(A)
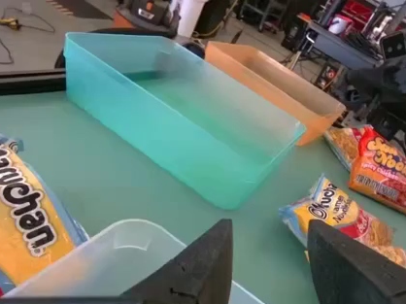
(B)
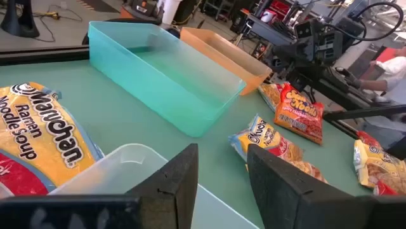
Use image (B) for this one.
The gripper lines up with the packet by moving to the right.
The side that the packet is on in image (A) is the right.
